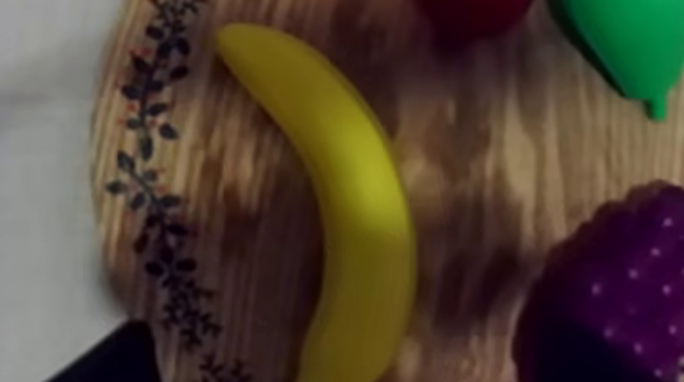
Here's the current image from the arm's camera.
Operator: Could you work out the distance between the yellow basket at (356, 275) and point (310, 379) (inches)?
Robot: The camera can't see the yellow basket from here.
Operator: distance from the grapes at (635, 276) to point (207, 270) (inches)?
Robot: I get 6.1 in.
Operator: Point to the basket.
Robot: I'd need a view that shows the basket, and this one doesn't.
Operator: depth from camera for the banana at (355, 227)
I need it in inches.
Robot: About 8.2 in from the camera.
